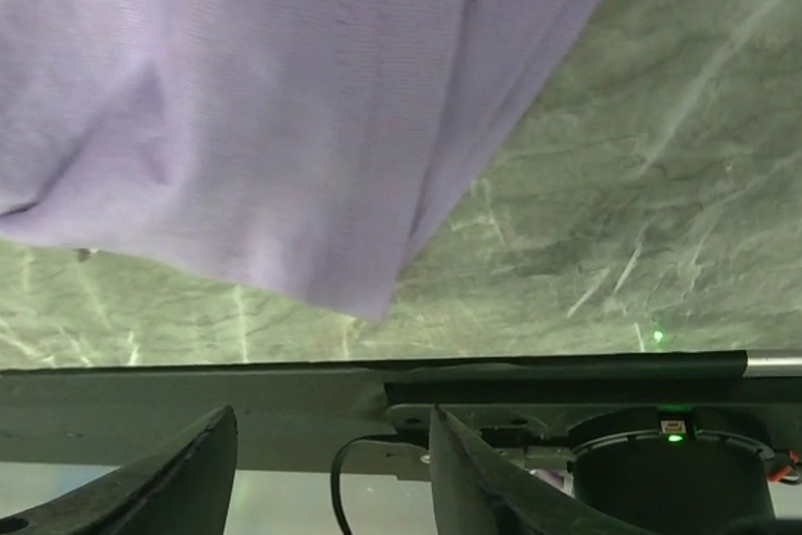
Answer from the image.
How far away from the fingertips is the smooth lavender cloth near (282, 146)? 6.8 centimeters.
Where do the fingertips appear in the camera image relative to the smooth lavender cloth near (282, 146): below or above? Below.
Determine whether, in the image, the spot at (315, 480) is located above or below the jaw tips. Below.
